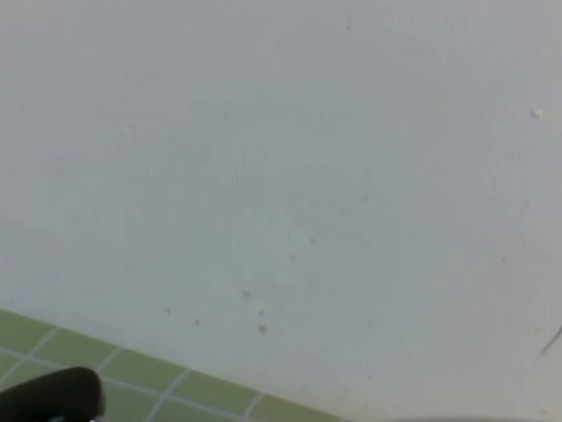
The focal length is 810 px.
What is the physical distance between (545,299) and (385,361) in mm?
82

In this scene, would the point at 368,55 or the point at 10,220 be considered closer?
the point at 368,55

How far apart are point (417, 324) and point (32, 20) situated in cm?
22.1

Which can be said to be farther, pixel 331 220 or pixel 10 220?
pixel 10 220

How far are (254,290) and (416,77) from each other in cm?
13.3

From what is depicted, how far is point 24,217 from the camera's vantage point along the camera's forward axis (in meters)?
0.45

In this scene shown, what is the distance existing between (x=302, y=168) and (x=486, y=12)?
97 mm

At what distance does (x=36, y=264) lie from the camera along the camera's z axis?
46.1 centimetres

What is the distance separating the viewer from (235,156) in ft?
1.16

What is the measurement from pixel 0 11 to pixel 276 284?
0.589 feet

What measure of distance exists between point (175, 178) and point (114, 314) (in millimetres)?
107

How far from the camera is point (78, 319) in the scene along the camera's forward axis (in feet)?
1.52

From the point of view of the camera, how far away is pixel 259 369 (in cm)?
41.4

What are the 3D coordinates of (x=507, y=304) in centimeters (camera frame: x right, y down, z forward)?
(9.0, 3.8, 32.5)

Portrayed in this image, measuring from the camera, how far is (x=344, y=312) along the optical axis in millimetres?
363

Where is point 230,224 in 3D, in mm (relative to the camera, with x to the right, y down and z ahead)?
(-23, 6, 372)

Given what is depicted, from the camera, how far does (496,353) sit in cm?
33.8

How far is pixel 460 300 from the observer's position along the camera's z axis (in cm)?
33.3

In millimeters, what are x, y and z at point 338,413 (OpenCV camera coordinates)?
(29, 103, 406)

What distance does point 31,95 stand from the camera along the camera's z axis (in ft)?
1.32
